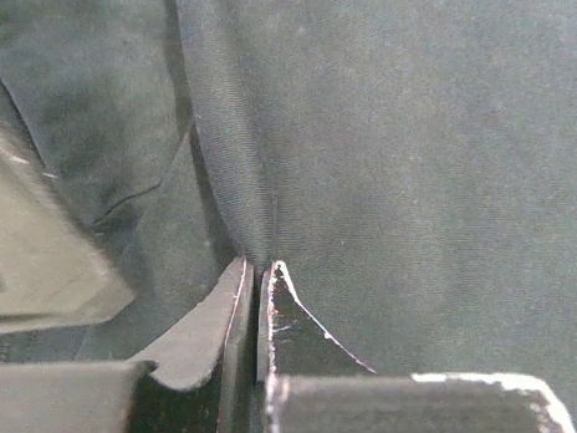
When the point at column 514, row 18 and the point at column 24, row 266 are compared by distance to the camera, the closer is the point at column 24, row 266.
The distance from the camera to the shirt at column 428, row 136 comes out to 171 millimetres.
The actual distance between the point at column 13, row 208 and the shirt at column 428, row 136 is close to 131 millimetres.
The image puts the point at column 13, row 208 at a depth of 103 millimetres.
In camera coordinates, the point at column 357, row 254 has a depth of 164 millimetres.
